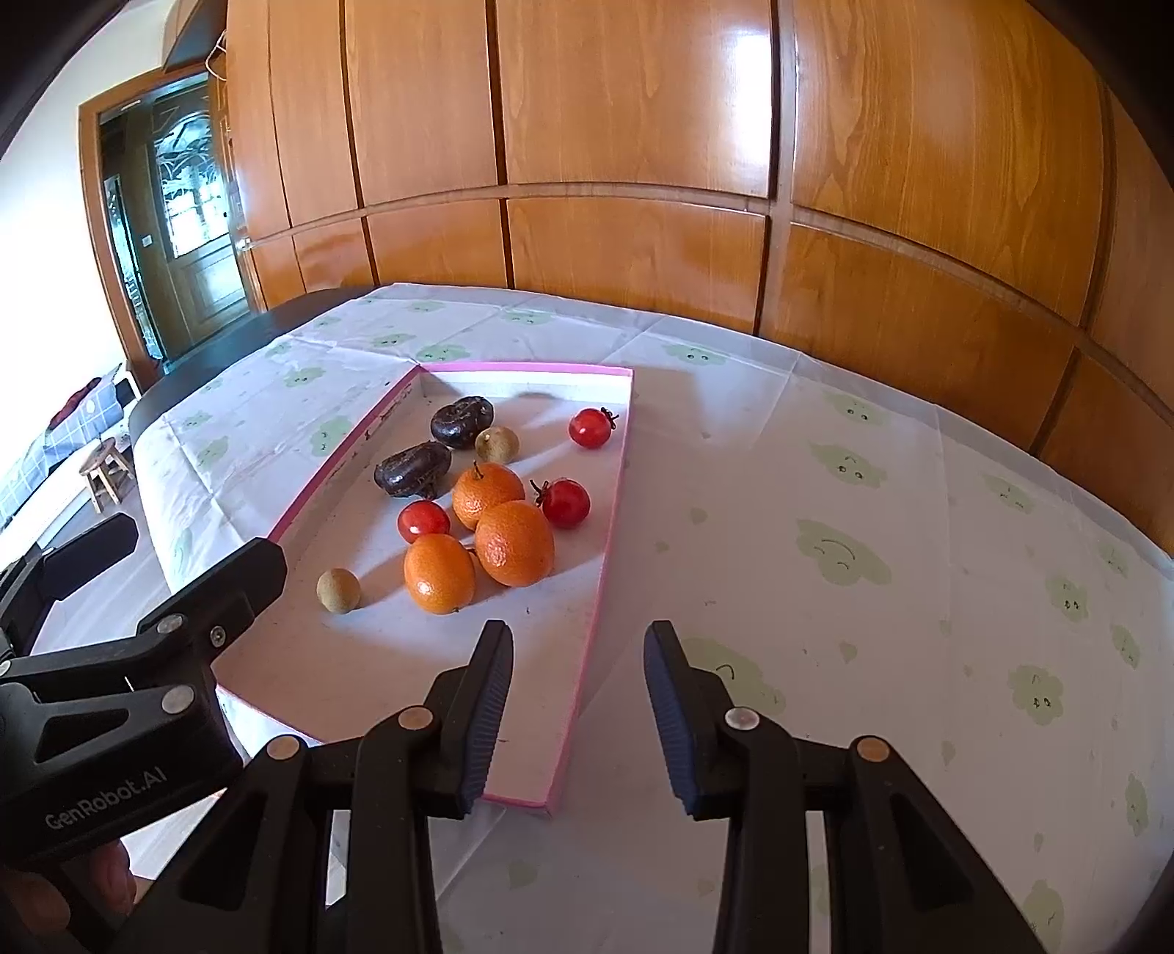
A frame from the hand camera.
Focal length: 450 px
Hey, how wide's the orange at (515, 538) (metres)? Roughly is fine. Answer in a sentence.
The width across the orange at (515, 538) works out to 0.04 m.
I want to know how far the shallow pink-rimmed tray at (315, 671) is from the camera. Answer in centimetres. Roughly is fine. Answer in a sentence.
The shallow pink-rimmed tray at (315, 671) is at a depth of 19 cm.
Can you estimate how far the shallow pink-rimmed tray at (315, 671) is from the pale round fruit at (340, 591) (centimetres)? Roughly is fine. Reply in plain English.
Straight-line distance, the pale round fruit at (340, 591) to the shallow pink-rimmed tray at (315, 671): 4 cm.
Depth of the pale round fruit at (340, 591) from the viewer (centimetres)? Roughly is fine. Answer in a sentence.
Along the camera's viewing axis, the pale round fruit at (340, 591) is 20 cm out.
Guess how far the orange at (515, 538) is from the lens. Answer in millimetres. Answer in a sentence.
The orange at (515, 538) sits 203 mm from the camera.
